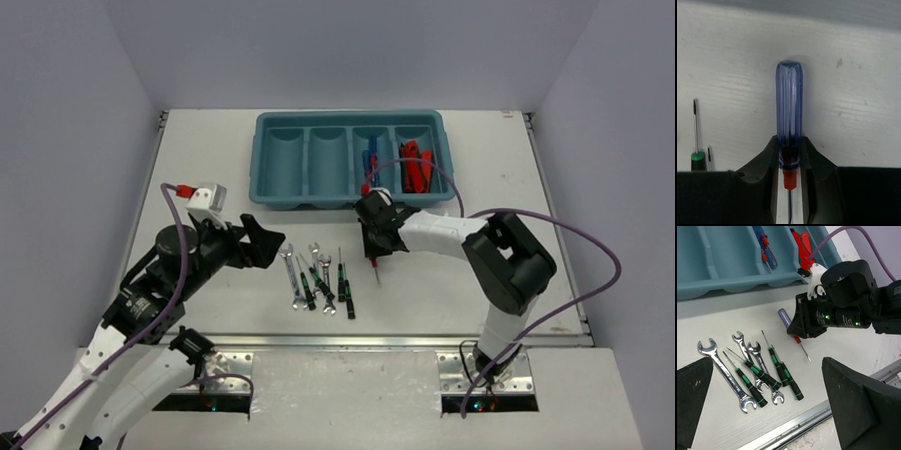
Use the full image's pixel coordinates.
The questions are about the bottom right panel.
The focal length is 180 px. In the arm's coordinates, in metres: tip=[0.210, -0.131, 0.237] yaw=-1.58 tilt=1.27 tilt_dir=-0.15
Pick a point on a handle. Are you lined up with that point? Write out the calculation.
Handle: at (784, 316)
Spot straight below the gripper: (720, 389)
Error right in the picture ≈ 0.139 m
Error up in the picture ≈ 0.182 m
Picture right, in the arm's axes = (cos(yaw), sin(yaw)) = (cos(-1.58), sin(-1.58)) = (-0.009, -1.000)
Picture up, in the arm's axes = (-sin(yaw), cos(yaw)) = (1.000, -0.009)
Move = error right × picture right + error up × picture up = 0.139 × (-0.009, -1.000) + 0.182 × (1.000, -0.009) = (0.181, -0.141) m
Goal = tip + move = (0.210, -0.131) + (0.181, -0.141) = (0.391, -0.272) m
Length of the move = √(0.181² + (-0.141)²) = 0.229 m
Lined up (within 0.02 m)? 0.229 ≥ 0.02, so no
